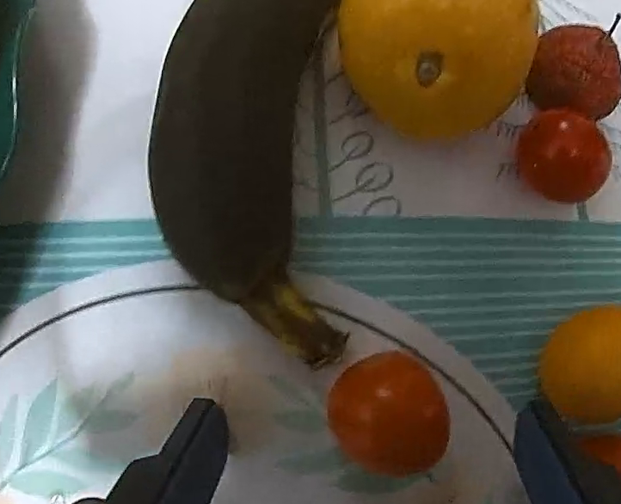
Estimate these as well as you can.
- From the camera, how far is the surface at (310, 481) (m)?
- Roughly 0.124 m.
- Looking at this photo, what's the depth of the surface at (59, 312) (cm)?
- It's about 12.5 cm away.
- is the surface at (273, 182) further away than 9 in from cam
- No.
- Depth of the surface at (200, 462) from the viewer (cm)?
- The surface at (200, 462) sits about 9.9 cm away.
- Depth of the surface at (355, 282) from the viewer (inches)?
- 5.3 in.
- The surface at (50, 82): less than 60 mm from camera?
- No.
